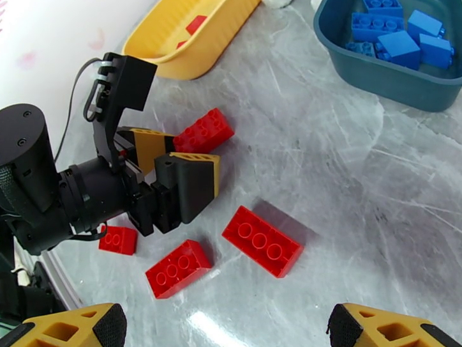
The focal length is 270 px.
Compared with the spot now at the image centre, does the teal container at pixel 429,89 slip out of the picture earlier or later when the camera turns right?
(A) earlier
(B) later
(B) later
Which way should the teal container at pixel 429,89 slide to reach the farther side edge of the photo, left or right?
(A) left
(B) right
(A) left
